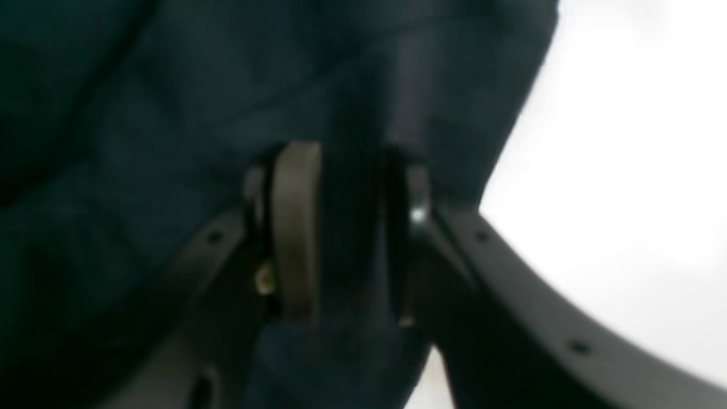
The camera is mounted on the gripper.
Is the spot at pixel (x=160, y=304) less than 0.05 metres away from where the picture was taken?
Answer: no
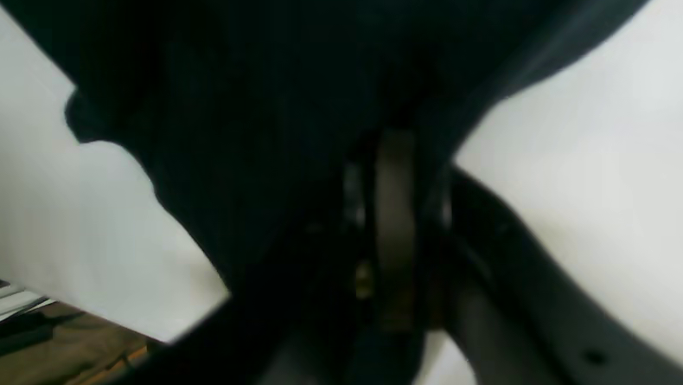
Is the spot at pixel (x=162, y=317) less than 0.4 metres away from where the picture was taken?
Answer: yes
